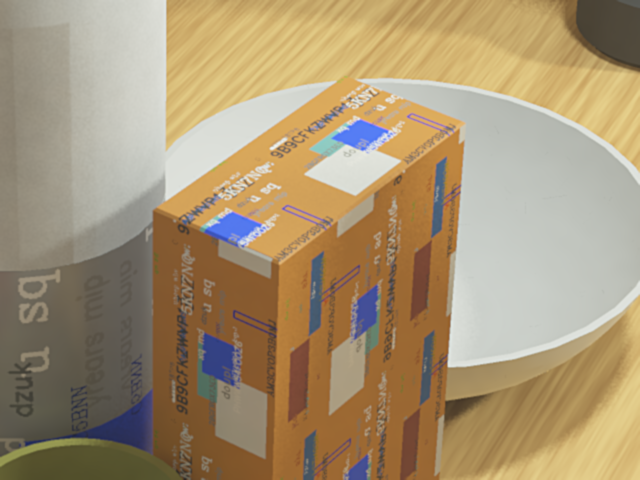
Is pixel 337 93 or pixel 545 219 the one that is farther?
pixel 545 219

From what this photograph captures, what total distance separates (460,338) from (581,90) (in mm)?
195

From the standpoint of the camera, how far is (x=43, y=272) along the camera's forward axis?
0.769 meters

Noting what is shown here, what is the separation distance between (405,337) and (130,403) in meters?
0.084

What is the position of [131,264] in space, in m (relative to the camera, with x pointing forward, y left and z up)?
(0.788, 0.054, -0.007)

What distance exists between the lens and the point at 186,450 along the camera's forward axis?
0.783m

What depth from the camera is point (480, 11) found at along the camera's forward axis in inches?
47.91

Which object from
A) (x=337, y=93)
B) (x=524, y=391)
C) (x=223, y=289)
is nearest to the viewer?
(x=223, y=289)

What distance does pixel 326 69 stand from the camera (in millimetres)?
1171

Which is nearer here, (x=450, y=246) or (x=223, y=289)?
(x=223, y=289)

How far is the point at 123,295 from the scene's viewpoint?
79.0 cm

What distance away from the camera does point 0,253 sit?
764 millimetres

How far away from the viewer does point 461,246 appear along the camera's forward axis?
1053mm

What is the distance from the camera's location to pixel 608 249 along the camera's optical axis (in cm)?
101.6

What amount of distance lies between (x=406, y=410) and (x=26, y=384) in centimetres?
11.6

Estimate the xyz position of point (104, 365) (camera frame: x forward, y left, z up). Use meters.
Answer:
(0.798, 0.062, -0.036)

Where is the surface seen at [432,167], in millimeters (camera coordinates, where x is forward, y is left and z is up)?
(781, -32, 21)

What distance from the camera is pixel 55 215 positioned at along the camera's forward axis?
2.494 ft

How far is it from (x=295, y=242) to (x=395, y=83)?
1.120 feet

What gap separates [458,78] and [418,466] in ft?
1.154

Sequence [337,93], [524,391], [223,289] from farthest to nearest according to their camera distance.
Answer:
[524,391], [337,93], [223,289]

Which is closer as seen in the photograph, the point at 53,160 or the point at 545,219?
the point at 53,160
